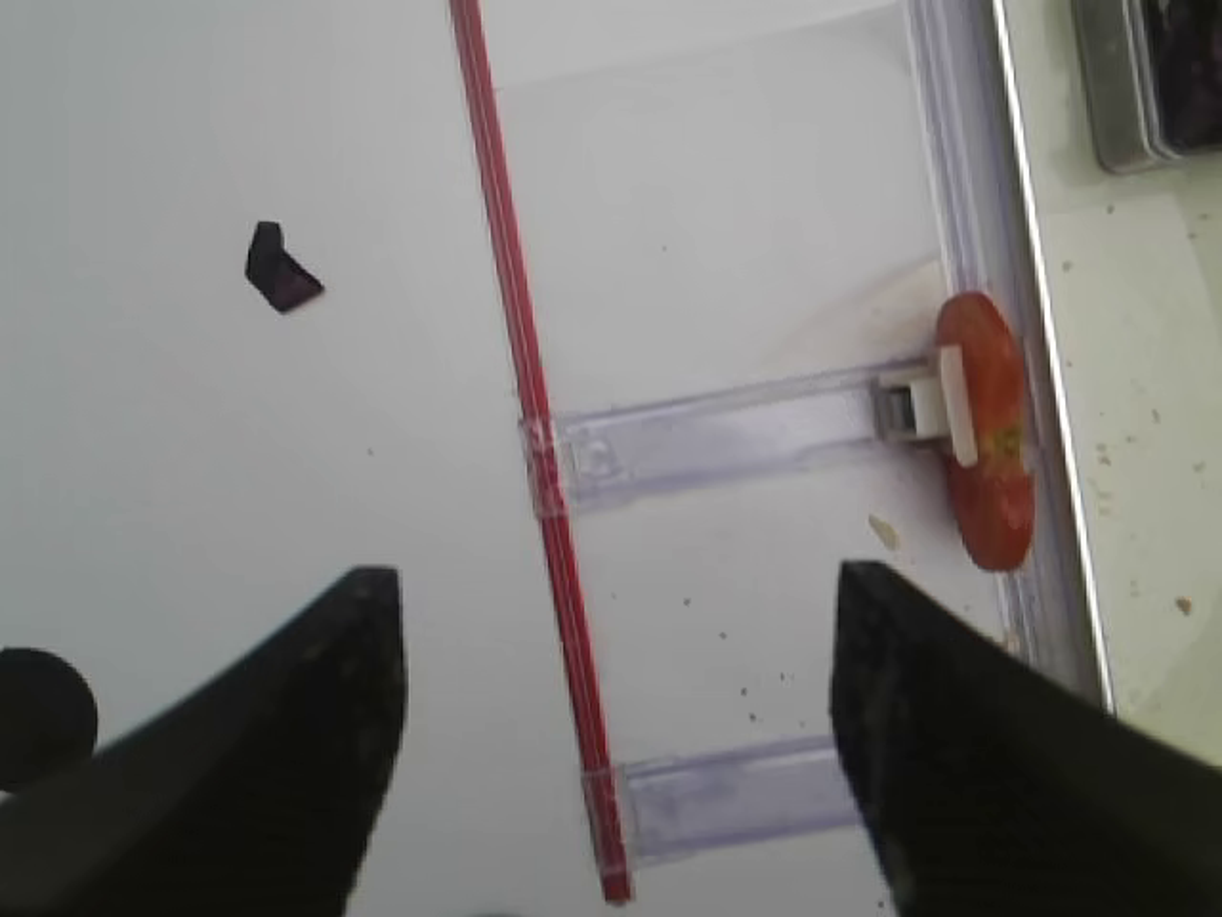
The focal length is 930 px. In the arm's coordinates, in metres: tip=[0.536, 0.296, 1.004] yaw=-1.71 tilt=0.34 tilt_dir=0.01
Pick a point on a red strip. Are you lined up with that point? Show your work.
Red strip: at (468, 29)
Going straight down, the gripper lands at: (643, 462)
Gap right in the image ≈ -0.064 m
Gap up in the image ≈ 0.165 m
Image right, in the arm's axes = (cos(yaw), sin(yaw)) = (cos(-1.71), sin(-1.71)) = (-0.139, -0.990)
Image up, in the arm's axes = (-sin(yaw), cos(yaw)) = (0.990, -0.139)
Move = gap right · image right + gap up · image up = -0.064 · (-0.139, -0.990) + 0.165 · (0.990, -0.139) = (0.172, 0.040) m
New position = tip + move = (0.536, 0.296) + (0.172, 0.040) = (0.708, 0.336) m
Length of the move = √(0.172² + 0.040²) = 0.177 m
Lined up (within 0.02 m)? 0.177 ≥ 0.02, so no
